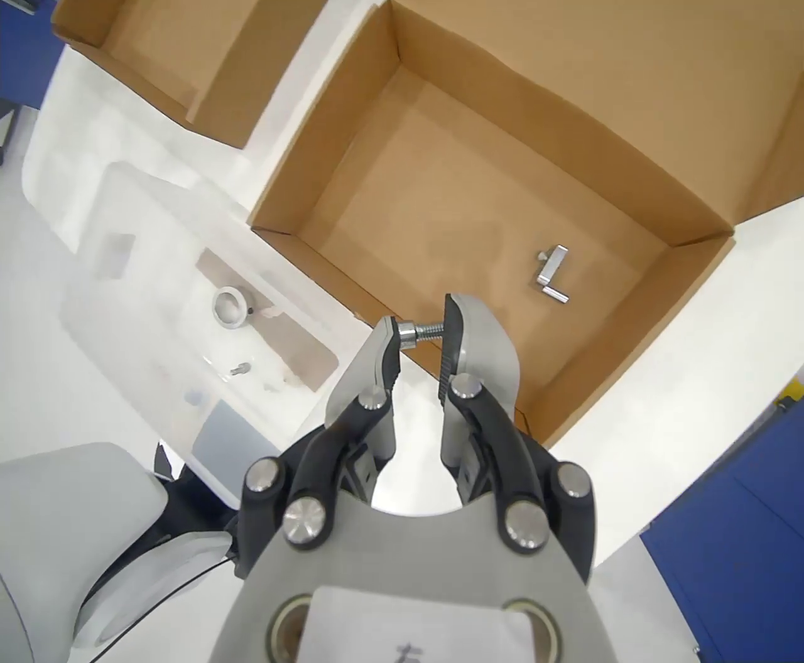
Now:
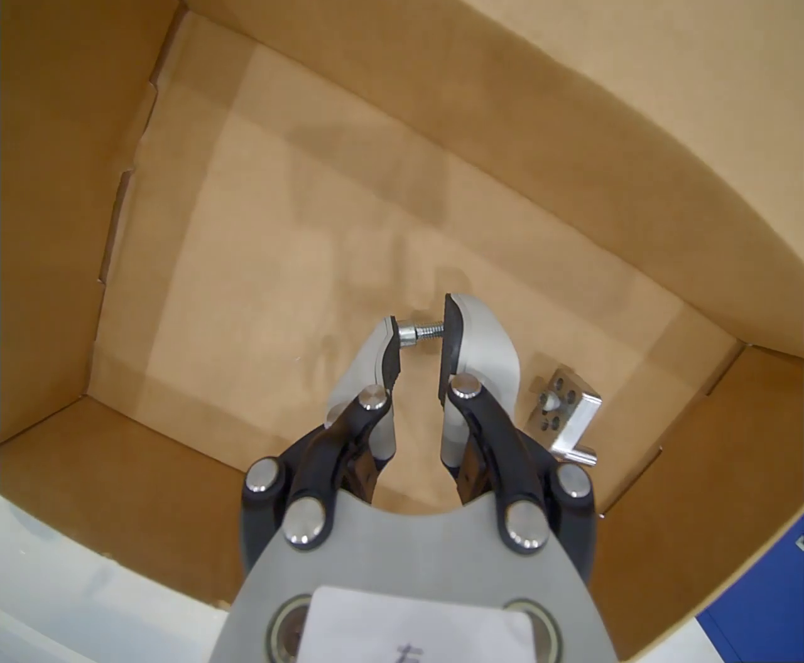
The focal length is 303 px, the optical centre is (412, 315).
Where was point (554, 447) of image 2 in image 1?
[541, 279]
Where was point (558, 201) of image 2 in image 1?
[553, 152]
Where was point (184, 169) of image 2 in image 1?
[383, 130]
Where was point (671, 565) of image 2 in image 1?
[609, 357]
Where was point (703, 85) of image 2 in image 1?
[589, 89]
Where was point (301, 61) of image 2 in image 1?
[444, 90]
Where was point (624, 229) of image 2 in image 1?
[582, 163]
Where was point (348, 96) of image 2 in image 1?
[461, 105]
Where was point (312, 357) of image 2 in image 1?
[419, 226]
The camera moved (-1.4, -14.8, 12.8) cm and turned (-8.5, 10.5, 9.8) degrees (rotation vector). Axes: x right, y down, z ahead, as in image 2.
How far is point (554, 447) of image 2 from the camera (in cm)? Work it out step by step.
In image 1: (541, 279)
Lens distortion: small
With the camera's turn undone = (541, 279) rotated by (8.5, -10.5, -9.8) degrees = (471, 219)
Parallax in y = 219 - 447 = -228 px
Pixels from centre = 219 - 315 = -96 px
Depth = (focal length × move down - pixels from centre × move ahead) / parallax = (303 × (-14.8) - (-96) × 12.8) / (-228) = (-4484.4 - (-1228.8)) / (-228) = -3255.6 / (-228) = 14.3 cm
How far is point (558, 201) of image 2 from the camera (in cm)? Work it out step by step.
In image 1: (553, 152)
Lens distortion: small
With the camera's turn undone = (553, 152) rotated by (8.5, -10.5, -9.8) degrees = (467, 82)
Parallax in y = 82 - 201 = -119 px
Pixels from centre = 82 - 315 = -233 px
Depth = (focal length × move down - pixels from centre × move ahead) / parallax = (303 × (-14.8) - (-233) × 12.8) / (-119) = (-4484.4 - (-2982.4)) / (-119) = -1502 / (-119) = 12.6 cm
